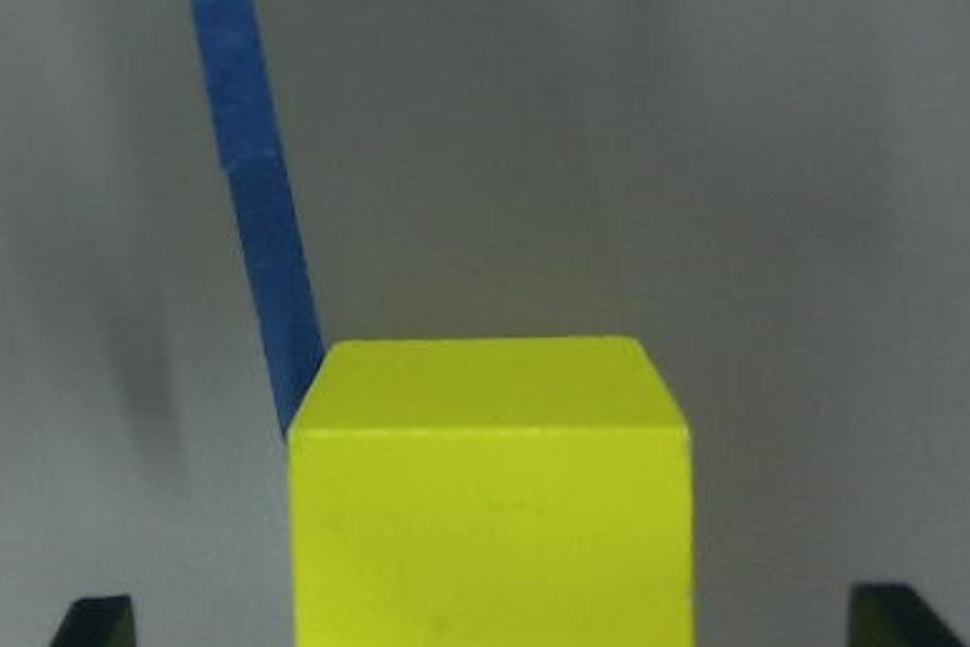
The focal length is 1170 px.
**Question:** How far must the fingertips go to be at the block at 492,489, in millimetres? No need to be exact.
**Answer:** 33

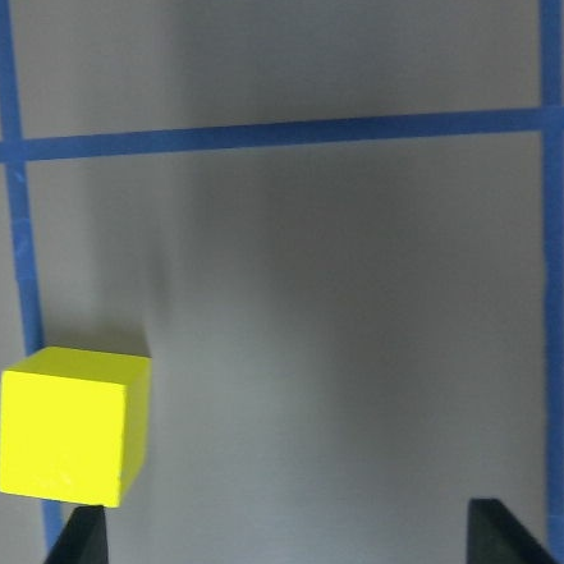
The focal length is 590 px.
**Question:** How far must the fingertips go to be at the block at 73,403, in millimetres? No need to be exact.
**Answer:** 99

